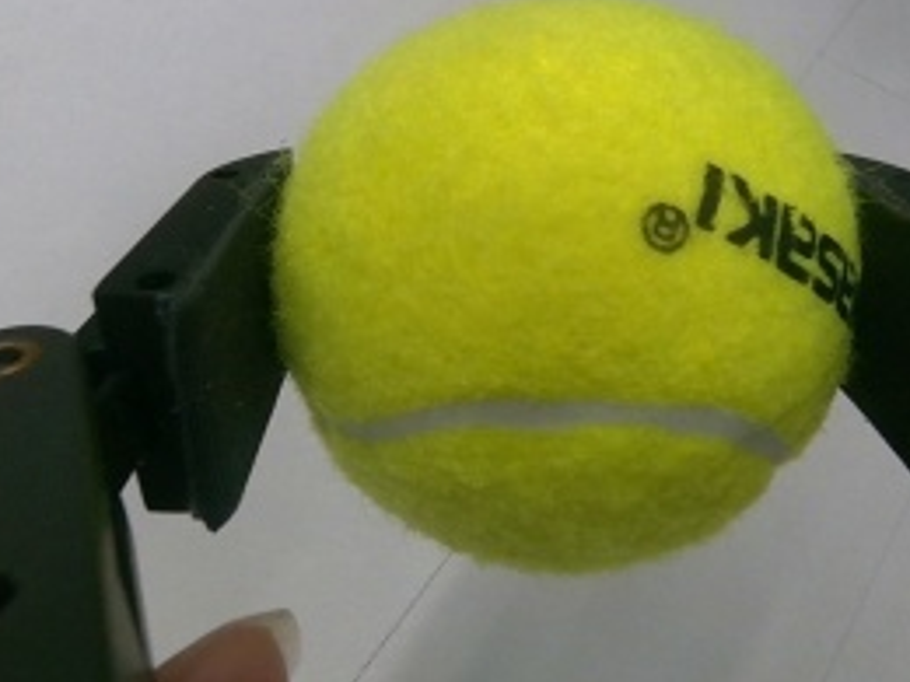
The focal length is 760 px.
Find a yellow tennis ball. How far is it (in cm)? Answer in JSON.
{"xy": [568, 260], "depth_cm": 7.5}
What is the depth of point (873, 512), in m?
0.21
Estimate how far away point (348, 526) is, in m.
0.20
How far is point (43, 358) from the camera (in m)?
0.07
